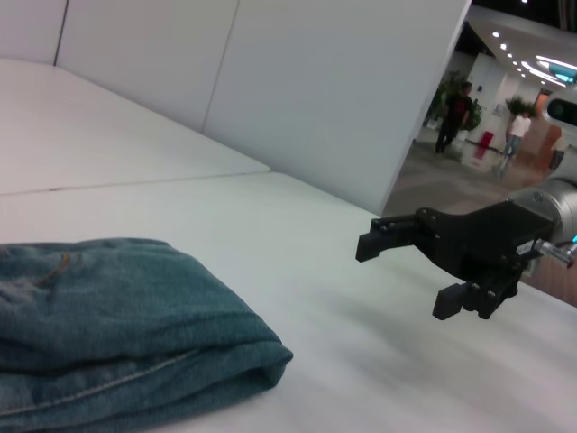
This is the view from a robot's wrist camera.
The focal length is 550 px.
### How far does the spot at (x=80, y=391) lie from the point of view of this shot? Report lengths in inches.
Looks like 10.9 in.

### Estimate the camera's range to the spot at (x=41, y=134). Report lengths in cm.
That's 68.4 cm.

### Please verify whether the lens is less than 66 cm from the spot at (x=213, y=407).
Yes

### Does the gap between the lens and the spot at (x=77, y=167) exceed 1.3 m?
No

